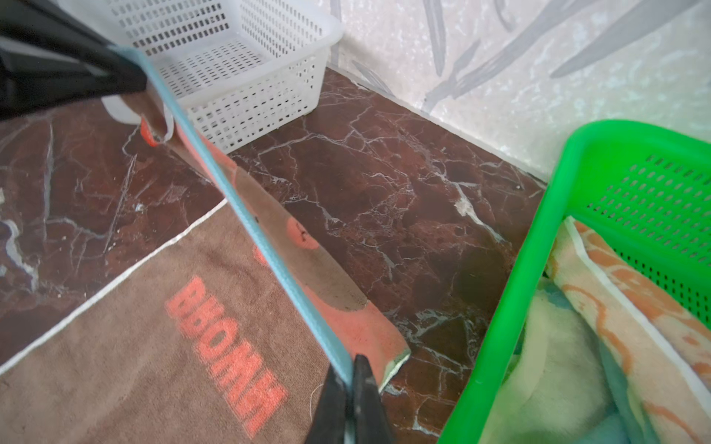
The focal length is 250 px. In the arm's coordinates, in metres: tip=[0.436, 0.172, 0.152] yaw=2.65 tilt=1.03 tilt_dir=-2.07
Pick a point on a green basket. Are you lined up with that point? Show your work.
Green basket: pixel (630, 182)
Where the gripper would land if lowered straight down: (342, 381)
Error right in the image ~ 0.287 m
Error up in the image ~ 0.155 m
Image right, in the arm's axes = (cos(yaw), sin(yaw)) = (cos(2.65), sin(2.65)) = (-0.882, 0.472)
Image up, in the arm's axes = (-sin(yaw), cos(yaw)) = (-0.472, -0.882)
Move = error right * image right + error up * image up = 0.287 * (-0.882, 0.472) + 0.155 * (-0.472, -0.882) = (-0.326, -0.001) m
Goal = tip + move = (0.436, 0.172) + (-0.326, -0.001) = (0.110, 0.171) m
Length of the move = sqrt((-0.326)**2 + (-0.001)**2) = 0.326 m
Lined up (within 0.02 m)? 0.326 >= 0.02, so no
